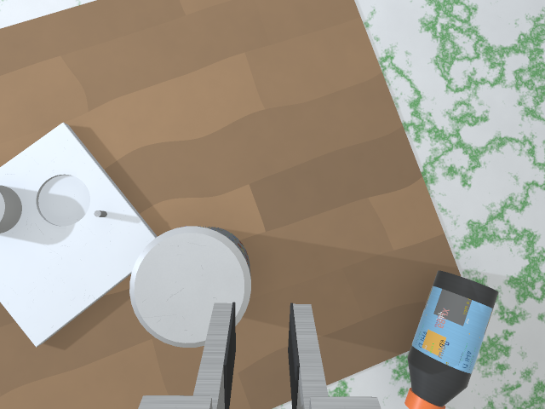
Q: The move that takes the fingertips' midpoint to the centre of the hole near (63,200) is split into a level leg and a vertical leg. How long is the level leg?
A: 17.7 centimetres
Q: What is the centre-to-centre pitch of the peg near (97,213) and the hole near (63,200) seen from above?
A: 3.7 centimetres
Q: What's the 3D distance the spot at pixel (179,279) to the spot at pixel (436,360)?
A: 22.0 centimetres
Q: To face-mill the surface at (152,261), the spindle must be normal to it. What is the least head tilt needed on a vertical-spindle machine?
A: 0°
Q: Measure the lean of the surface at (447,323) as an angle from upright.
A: 49°
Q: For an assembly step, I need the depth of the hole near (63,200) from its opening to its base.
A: 0.3 centimetres
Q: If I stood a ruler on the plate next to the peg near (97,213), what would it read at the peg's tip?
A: 1.3 centimetres
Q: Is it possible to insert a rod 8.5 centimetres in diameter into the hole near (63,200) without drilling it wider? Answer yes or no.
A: no
